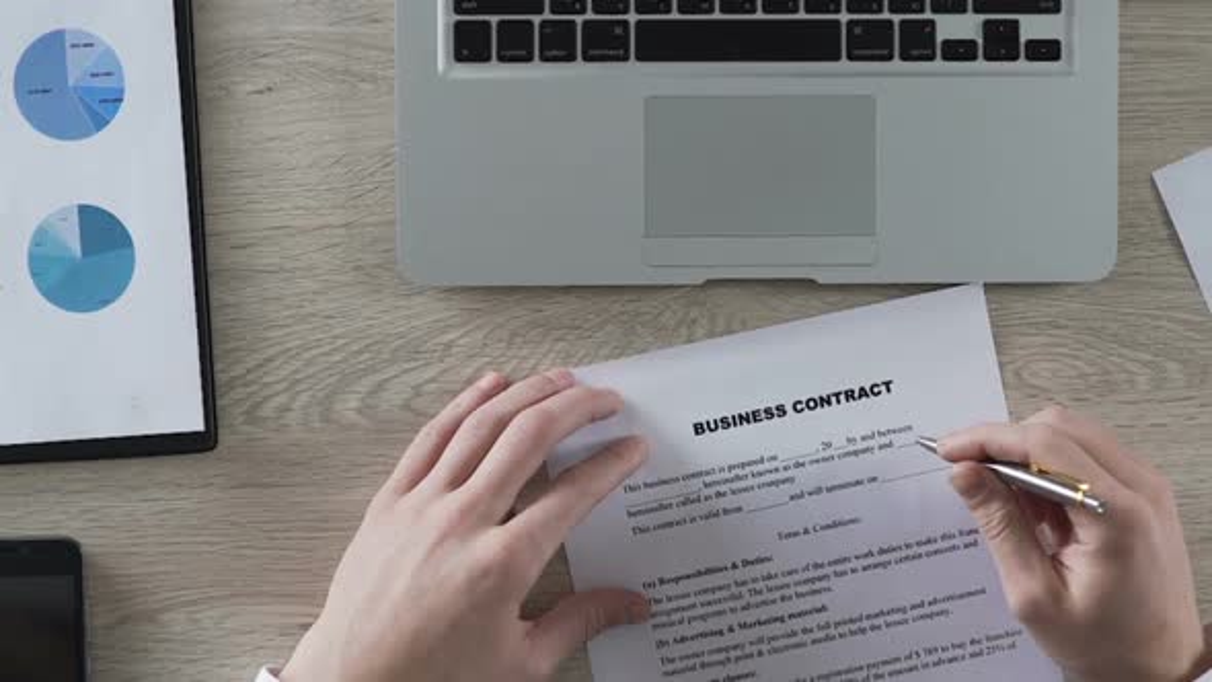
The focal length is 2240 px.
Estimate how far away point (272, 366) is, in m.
1.075
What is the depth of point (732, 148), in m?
1.043
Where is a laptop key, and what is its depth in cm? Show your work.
Position in the image: (738, 40)
Edge pixels: (635, 40), (841, 40)
Size in the image = 841 − 635 = 206 px
Real size ≈ 9.5 cm
Distance = focal length × real size ÷ size in the image = 2240 × 9.5 ÷ 206 = 103.3 cm
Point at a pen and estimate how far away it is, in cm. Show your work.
Position in the image: (1038, 481)
Edge pixels: (919, 440), (1106, 506)
Size in the image = √((1106 − 919)² + (506 − 440)²) = 198 px
Real size ≈ 8.8 cm
Distance = focal length × real size ÷ size in the image = 2240 × 8.8 ÷ 198 = 99.6 cm
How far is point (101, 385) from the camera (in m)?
1.069
